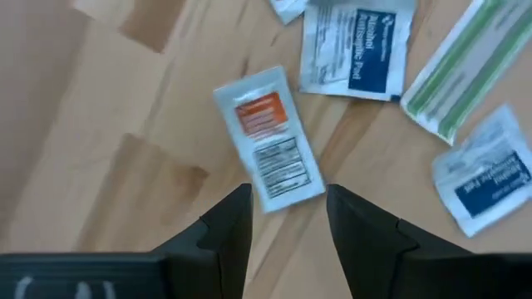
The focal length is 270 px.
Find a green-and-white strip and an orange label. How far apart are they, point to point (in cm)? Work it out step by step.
Green-and-white strip: pixel (461, 71), depth ~ 13.6 cm
Orange label: pixel (262, 114), depth ~ 13.4 cm
Difference in the image plane ~ 10.4 cm
Depth difference = 13.6 - 13.4 = 0.2 cm
Straight-line distance = sqrt(difference in the image plane**2 + depth difference**2) = sqrt(10.4**2 + 0.2**2) = 10.4 cm
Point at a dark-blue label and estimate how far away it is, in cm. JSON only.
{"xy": [358, 48], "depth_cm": 13.0}
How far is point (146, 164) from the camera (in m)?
0.135
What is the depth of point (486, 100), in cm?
13.9
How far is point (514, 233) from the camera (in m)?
0.153
